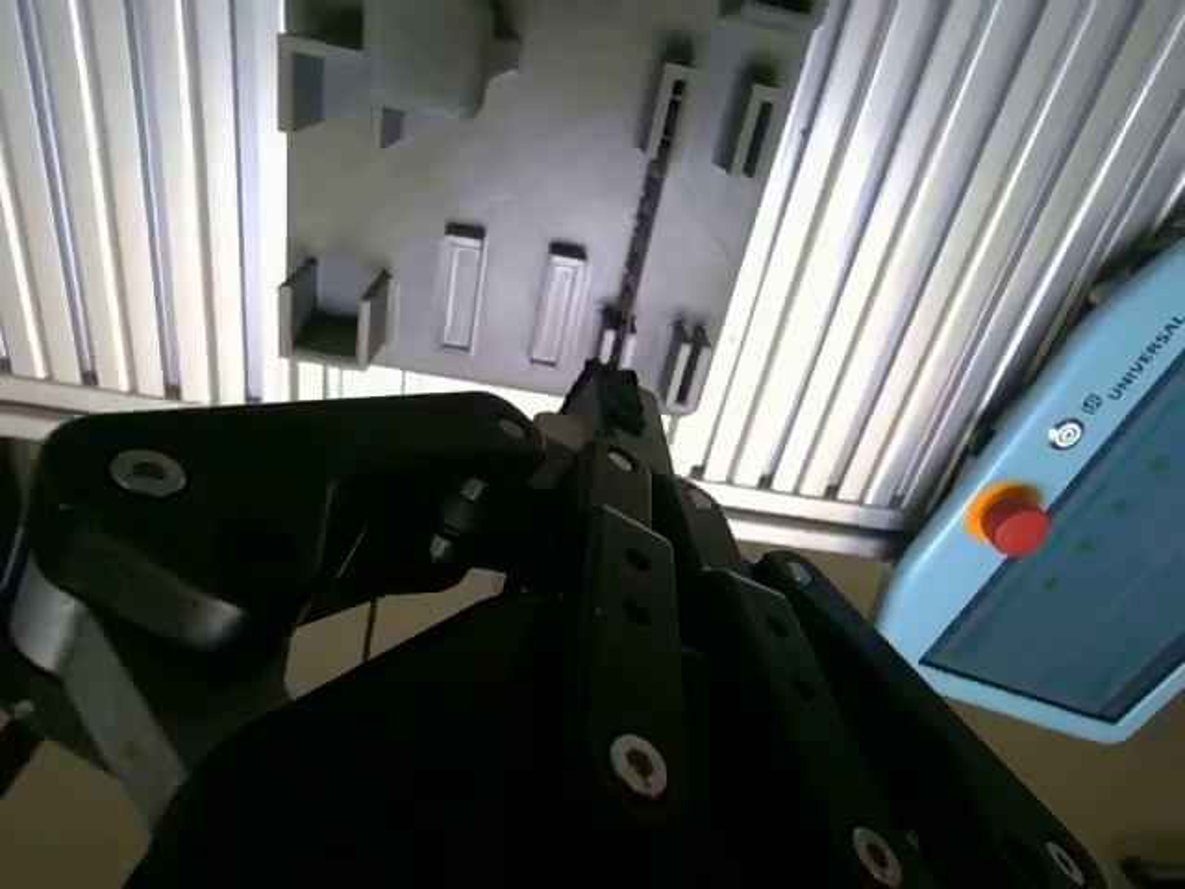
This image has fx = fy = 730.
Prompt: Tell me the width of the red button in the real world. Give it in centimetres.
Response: 2.9 centimetres

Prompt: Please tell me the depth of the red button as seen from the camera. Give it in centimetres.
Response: 35.8 centimetres

